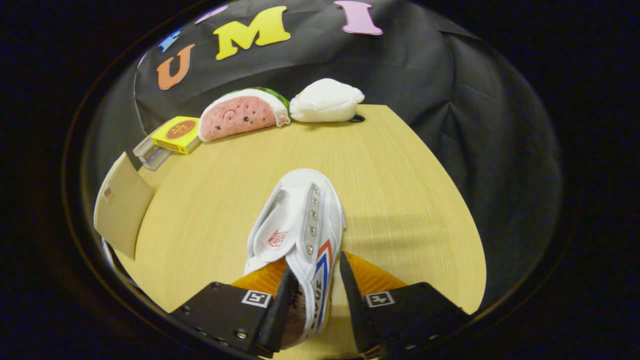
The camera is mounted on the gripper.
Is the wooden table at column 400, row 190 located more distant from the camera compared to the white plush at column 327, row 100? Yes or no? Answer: no
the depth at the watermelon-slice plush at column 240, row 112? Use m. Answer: 0.344
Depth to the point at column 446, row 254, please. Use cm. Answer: 12.9
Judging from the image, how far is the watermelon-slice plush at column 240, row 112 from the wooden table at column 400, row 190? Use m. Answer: 0.421
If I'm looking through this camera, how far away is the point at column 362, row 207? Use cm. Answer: 19.8
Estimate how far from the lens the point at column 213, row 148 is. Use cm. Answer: 38.3
